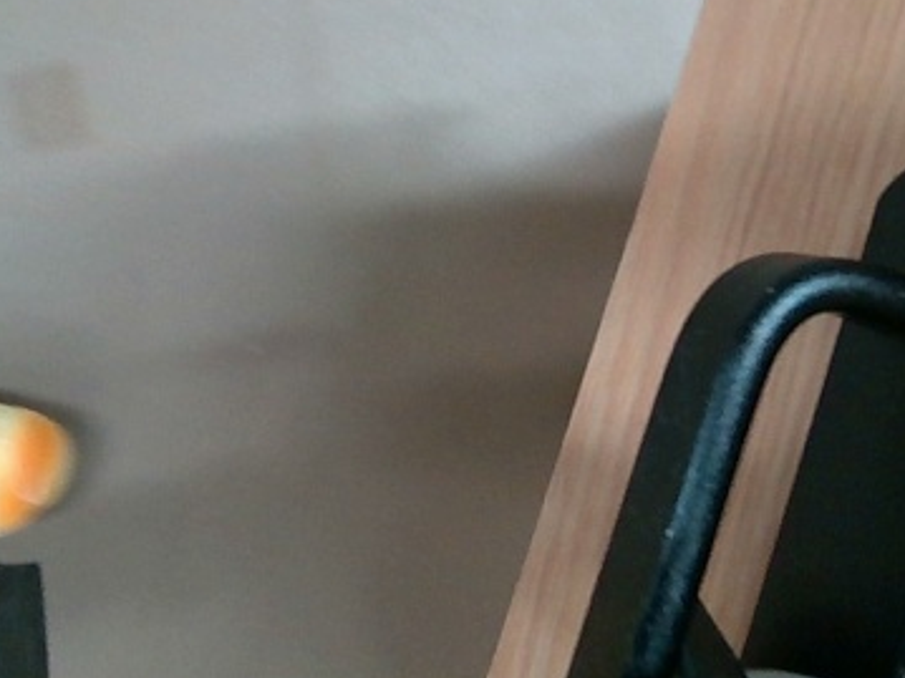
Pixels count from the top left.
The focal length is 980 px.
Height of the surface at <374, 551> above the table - 0.0 inches
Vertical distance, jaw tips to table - 8.0 inches
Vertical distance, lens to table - 14.3 inches
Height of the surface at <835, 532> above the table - 9.3 inches
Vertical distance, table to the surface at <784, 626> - 9.2 inches
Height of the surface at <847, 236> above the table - 8.3 inches
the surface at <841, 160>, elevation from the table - 8.0 inches
